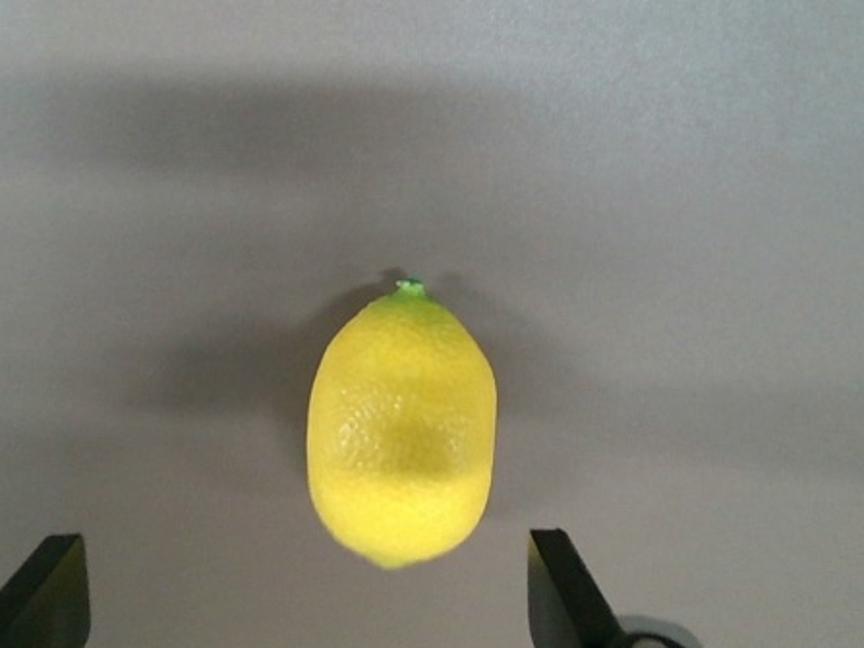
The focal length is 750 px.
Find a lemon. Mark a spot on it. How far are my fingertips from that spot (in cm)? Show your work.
Where the fingertips would meet: at (309, 540), depth ≈ 16.4 cm
Lemon: at (403, 395), depth ≈ 22.9 cm
Forward = object depth - fingertip depth = 22.9 - 16.4 = 6.5 cm
Right of the fingertips ≈ 2.4 cm
Down from the fingertips ≈ -2.1 cm
Distance = √(forward² + right² + down²) = √(6.5² + 2.4² + (-2.1)²) = 7.2 cm
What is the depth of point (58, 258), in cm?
28.2
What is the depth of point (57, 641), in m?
0.133
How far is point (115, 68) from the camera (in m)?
0.260
